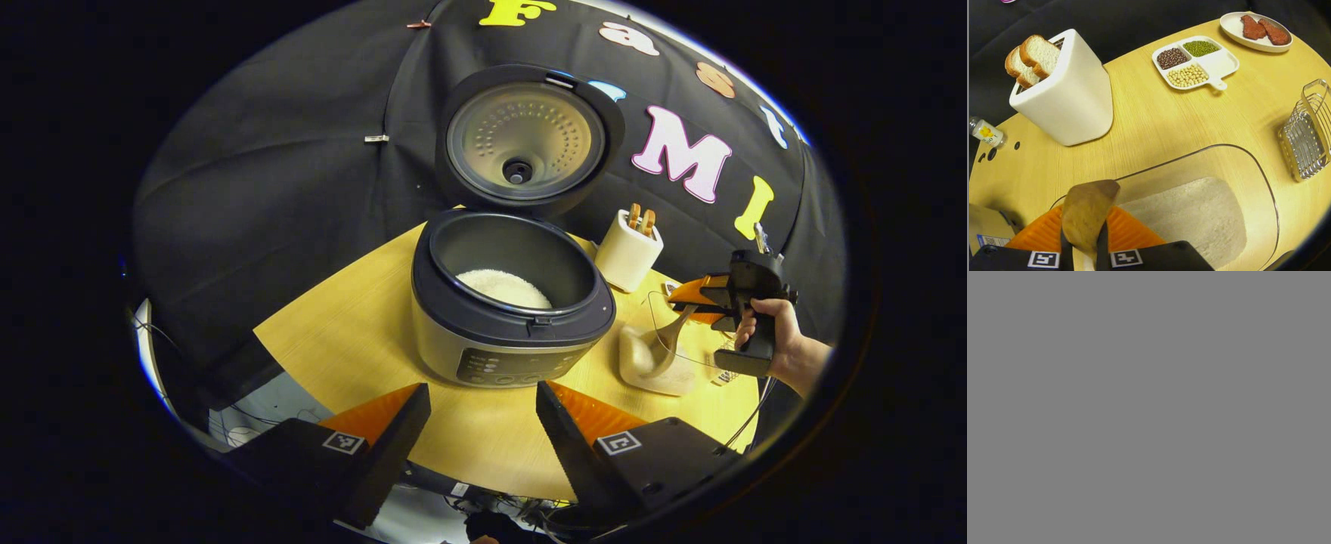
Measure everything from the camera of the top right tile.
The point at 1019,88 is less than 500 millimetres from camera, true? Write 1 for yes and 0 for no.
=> 1
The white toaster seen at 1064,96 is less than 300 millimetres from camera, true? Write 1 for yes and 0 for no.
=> 1
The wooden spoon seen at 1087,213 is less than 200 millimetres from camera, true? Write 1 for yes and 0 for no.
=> 1
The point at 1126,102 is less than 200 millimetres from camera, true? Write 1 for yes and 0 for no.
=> 0
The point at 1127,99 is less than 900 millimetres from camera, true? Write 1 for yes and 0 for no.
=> 1
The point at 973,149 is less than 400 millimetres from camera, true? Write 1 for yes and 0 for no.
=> 0
